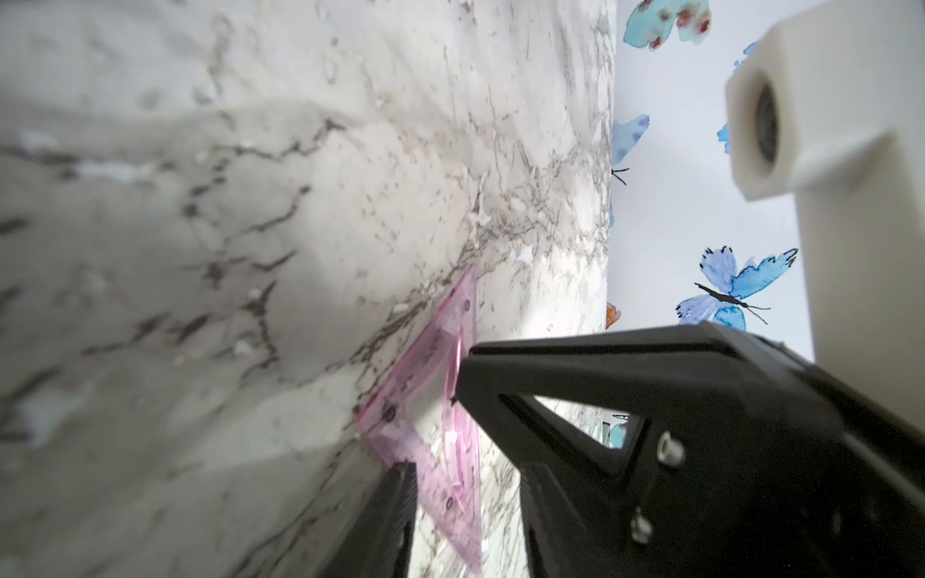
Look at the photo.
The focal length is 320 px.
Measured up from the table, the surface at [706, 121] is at 10.4 centimeters.
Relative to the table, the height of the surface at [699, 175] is 10.2 centimeters.
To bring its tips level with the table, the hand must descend 2.0 centimeters.
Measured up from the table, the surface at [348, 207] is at 0.0 centimeters.
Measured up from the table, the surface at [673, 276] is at 8.3 centimeters.
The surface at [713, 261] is 12.6 centimeters above the table.
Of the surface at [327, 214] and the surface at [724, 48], the surface at [327, 214] is lower.
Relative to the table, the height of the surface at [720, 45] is 11.1 centimeters.
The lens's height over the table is 6.5 centimeters.
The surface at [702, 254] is 11.4 centimeters above the table.
